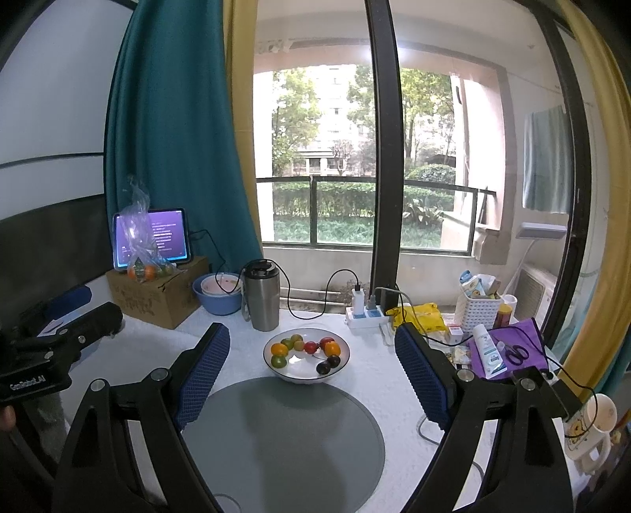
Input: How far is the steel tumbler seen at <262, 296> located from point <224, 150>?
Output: They're about 356 millimeters apart.
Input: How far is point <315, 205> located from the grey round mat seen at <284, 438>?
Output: They're about 1965 millimeters apart.
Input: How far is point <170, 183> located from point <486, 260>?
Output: They're about 2363 millimeters apart.
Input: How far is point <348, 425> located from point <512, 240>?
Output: They're about 2237 millimeters apart.
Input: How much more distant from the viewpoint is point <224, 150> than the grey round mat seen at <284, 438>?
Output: Around 210 millimeters, I think.
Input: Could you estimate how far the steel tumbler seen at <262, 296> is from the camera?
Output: Estimated at 559 millimeters.
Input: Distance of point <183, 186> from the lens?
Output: 661 millimeters from the camera.
